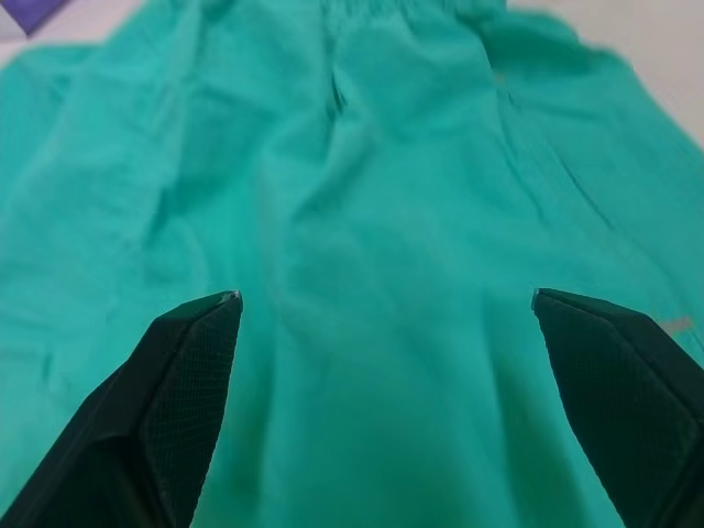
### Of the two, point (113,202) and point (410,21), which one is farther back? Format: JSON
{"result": "point (410,21)"}

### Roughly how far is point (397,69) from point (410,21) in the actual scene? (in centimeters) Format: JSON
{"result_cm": 3.1}

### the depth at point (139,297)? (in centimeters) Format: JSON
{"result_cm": 15.0}

